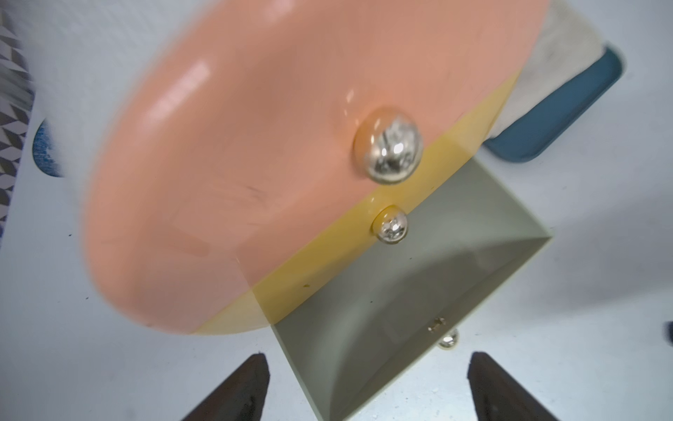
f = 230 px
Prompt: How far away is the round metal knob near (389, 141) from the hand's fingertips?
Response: Roughly 8cm

